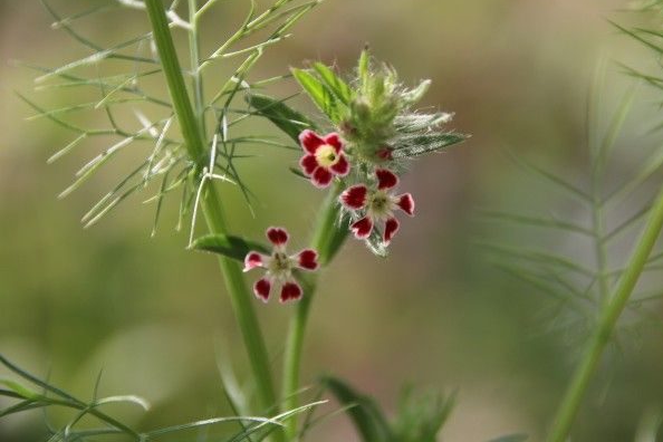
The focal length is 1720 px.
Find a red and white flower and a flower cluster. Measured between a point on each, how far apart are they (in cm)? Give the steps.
Red and white flower: pixel (279, 267), depth ≈ 23.0 cm
Flower cluster: pixel (368, 144), depth ≈ 22.2 cm
Difference across the image ≈ 2.0 cm
Depth difference = 23.0 - 22.2 = 0.8 cm
Straight-line distance = √(difference across the image² + depth difference²) = √(2.0² + 0.8²) = 2.2 cm
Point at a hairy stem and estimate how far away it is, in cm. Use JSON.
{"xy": [300, 316], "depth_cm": 24.1}
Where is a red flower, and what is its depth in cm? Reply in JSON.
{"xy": [377, 207], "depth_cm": 22.1}
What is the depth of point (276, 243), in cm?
23.0
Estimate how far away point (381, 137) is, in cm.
22.2
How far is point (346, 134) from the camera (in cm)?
22.2
